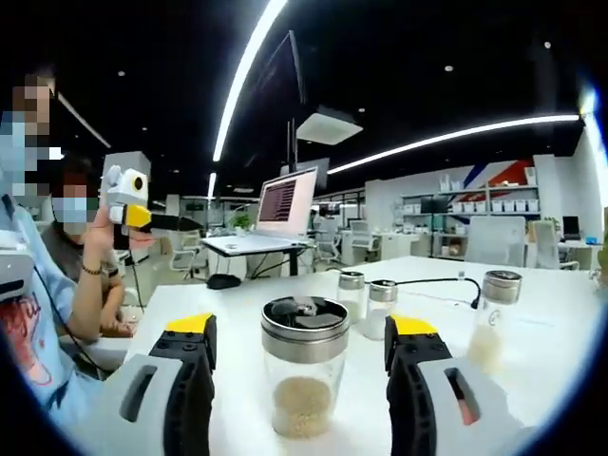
1. Does the seasoning bottle at (304, 366) lie beyond 0.042 m of the camera?
yes
2. Please report the distance between the lens and pixel (282, 347).
0.09 m
3. Could you work out the distance between the seasoning bottle at (304, 366) and pixel (142, 161)?
4.89 m
4. Determine whether pixel (142, 161) is positioned at a distance of less than 5 m from the camera.
yes
5. I need to know: is pixel (200, 250) over 2.2 m from the camera?
yes
6. How far away from the viewer does pixel (256, 71) sit?
1.80 m
7. Figure out whether pixel (367, 329) or pixel (382, 275) is nearer the camera.
pixel (367, 329)
